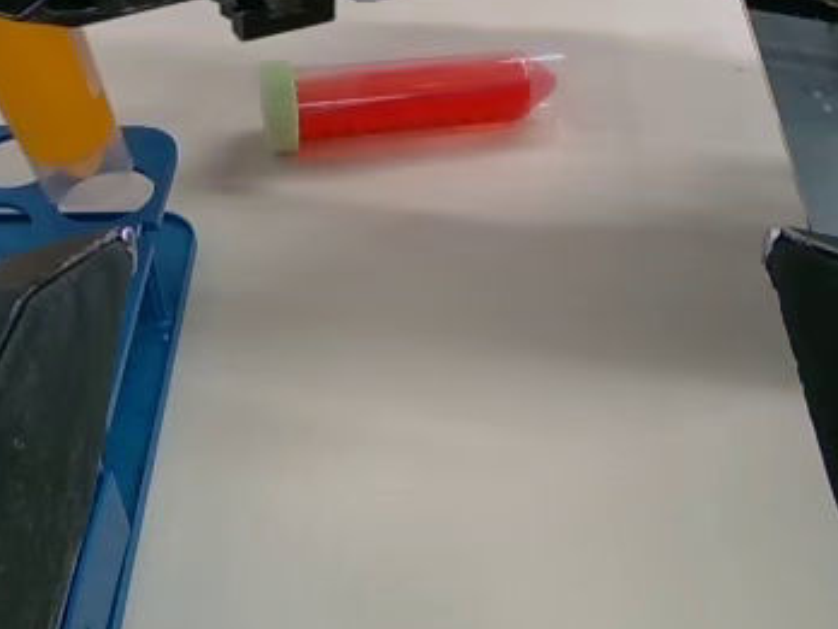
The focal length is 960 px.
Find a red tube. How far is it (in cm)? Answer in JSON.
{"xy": [405, 97], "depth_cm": 34.6}
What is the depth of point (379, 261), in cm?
31.4
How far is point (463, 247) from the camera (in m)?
0.318
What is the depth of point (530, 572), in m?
0.230
